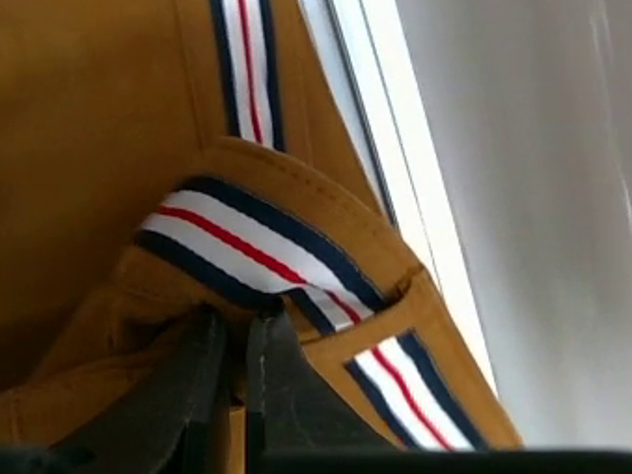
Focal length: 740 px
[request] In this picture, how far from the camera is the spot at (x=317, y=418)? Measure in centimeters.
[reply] roughly 8.6 cm
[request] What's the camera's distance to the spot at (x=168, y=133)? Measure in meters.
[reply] roughly 0.207 m
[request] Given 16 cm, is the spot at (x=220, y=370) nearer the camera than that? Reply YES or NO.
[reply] YES
